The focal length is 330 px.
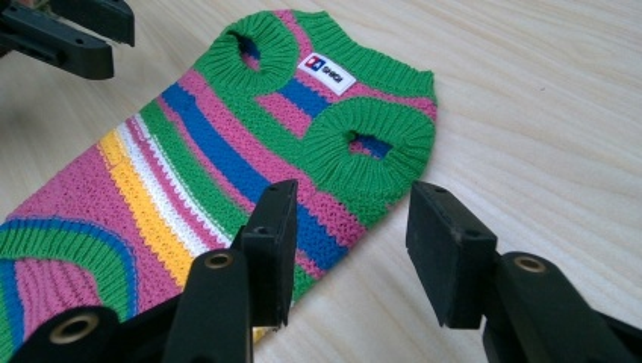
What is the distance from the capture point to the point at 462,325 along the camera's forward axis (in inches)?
3.01

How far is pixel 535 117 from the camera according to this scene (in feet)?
0.541

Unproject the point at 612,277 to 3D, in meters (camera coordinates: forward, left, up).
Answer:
(0.129, -0.116, -0.038)

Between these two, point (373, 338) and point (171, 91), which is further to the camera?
point (171, 91)

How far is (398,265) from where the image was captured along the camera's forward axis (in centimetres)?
14.8

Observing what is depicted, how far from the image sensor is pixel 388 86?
0.180 meters

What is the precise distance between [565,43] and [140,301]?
26.0 centimetres

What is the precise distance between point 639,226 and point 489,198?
0.057 m

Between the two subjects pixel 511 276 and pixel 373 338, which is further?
pixel 373 338

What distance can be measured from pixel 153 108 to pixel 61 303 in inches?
4.76

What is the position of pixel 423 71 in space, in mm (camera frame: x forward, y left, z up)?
(180, -56, 60)

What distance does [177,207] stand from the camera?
17.7 cm

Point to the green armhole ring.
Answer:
(367, 144)

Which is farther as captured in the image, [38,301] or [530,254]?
[38,301]

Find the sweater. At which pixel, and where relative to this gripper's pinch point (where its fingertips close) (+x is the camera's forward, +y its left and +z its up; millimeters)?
(188, 173), offset (73, 83, 11)

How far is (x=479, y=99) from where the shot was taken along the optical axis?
0.175m

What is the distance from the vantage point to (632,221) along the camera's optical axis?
13.6 centimetres

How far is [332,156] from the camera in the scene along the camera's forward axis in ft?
0.536

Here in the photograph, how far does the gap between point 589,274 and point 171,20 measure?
1.014 ft
